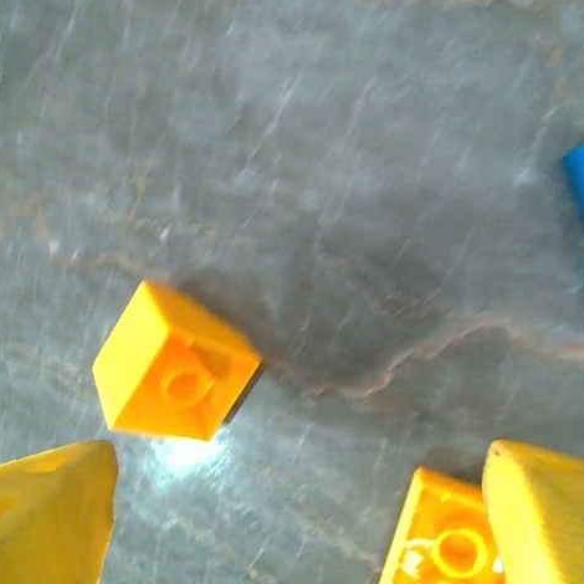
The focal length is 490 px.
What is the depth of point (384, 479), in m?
0.143
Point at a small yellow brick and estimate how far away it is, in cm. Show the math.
Location: (177, 363)
Edge pixels: (136, 433), (209, 312)
Size in the image = √((209 − 136)² + (433 − 312)²) = 141 px
Actual size ≈ 3.9 cm
Distance from the camera = focal length × actual size / size in the image = 490 × 3.9 / 141 = 13.6 cm
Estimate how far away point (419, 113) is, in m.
0.139
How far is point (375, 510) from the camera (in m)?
0.144
